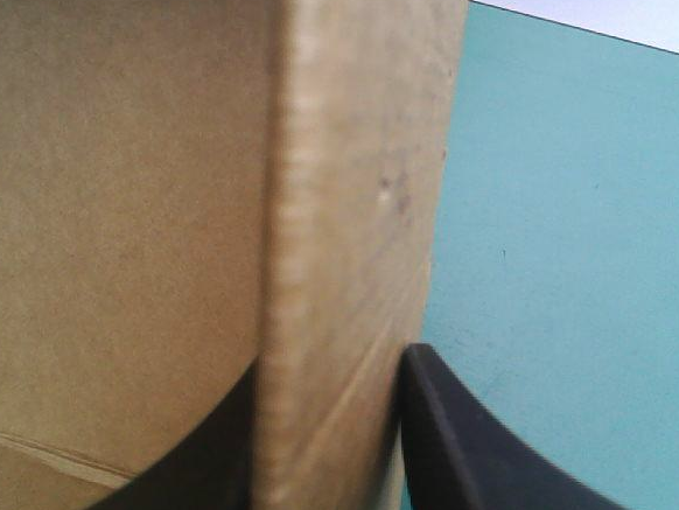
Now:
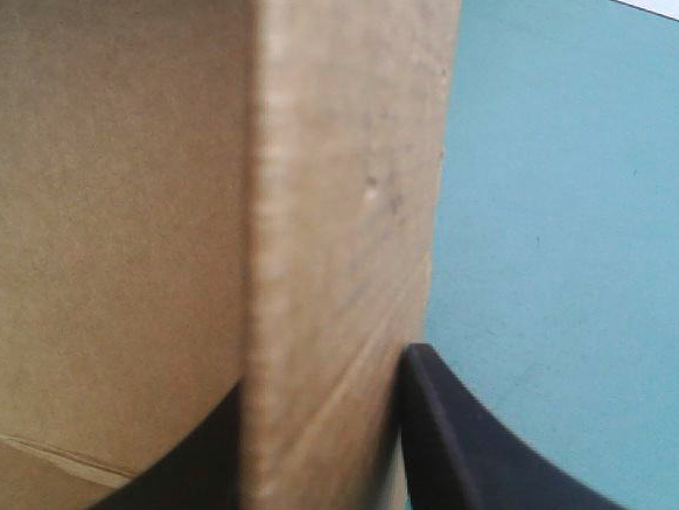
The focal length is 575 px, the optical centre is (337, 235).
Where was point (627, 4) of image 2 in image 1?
[587, 29]
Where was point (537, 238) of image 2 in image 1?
[504, 252]
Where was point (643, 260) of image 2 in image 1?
[607, 271]
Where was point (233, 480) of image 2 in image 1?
on the gripper
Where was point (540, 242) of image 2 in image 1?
[508, 255]
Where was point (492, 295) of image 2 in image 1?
[462, 307]
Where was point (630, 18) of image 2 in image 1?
[591, 42]
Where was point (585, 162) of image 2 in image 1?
[549, 179]
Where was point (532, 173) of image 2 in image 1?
[499, 190]
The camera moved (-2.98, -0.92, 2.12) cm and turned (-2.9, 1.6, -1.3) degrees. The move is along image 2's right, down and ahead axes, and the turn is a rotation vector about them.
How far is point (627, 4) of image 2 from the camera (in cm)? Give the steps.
Same point in image 1: (587, 29)
Lens distortion: small
Corrected for the turn = (587, 29) rotated by (2.9, -1.6, 1.3) degrees = (578, 4)
Disparity in x = 578 - 627 = -49 px
Pixels from centre = 578 - 337 = 241 px
Depth = (focal length × move right - pixels from centre × move ahead) / disparity = (575 × (-2.98) - 241 × 2.12) / (-49) = (-1713.5 - 510.92) / (-49) = -2224.42 / (-49) = 45.4 cm
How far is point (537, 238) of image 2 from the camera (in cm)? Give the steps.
Same point in image 1: (504, 252)
Lens distortion: small
Corrected for the turn = (504, 252) rotated by (2.9, -1.6, 1.3) degrees = (487, 226)
Disparity in x = 487 - 537 = -50 px
Pixels from centre = 487 - 337 = 150 px
Depth = (focal length × move right - pixels from centre × move ahead) / disparity = (575 × (-2.98) - 150 × 2.12) / (-50) = (-1713.5 - 318) / (-50) = -2031.5 / (-50) = 40.6 cm
